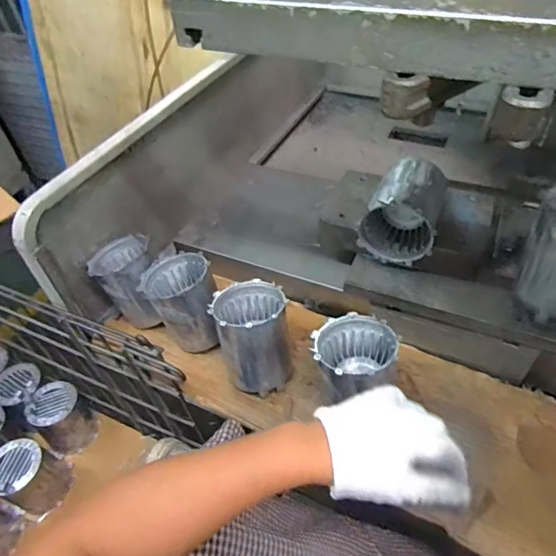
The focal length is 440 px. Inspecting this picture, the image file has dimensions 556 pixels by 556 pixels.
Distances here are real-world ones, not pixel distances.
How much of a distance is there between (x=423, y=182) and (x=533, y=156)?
0.622m

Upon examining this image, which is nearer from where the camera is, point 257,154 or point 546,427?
point 546,427

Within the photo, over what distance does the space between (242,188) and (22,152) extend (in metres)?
1.963

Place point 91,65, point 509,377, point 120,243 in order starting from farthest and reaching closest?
point 91,65 > point 120,243 > point 509,377

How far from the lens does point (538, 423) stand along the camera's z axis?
1.740 ft

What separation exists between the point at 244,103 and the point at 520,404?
0.755m

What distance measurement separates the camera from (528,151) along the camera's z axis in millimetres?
1009

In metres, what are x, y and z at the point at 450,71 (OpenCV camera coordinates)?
(0.119, -0.142, 0.303)

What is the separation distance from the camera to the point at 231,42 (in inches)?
14.63

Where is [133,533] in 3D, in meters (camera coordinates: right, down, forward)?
(-0.110, 0.196, 0.336)

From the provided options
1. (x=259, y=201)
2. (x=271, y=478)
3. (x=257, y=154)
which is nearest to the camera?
(x=271, y=478)

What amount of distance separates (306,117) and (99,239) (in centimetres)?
76.6

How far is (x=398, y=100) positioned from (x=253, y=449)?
0.981 feet

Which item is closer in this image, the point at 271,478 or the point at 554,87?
the point at 554,87

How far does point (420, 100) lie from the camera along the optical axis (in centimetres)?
32.7

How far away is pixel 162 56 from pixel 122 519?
4.822ft

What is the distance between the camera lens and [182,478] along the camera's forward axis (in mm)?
355

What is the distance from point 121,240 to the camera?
0.684 meters

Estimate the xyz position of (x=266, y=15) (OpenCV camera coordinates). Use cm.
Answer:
(-0.9, -20.3, 33.9)

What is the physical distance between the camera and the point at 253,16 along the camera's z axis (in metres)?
0.344

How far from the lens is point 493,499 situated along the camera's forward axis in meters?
0.479

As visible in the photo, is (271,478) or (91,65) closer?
(271,478)

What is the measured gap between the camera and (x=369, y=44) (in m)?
0.317
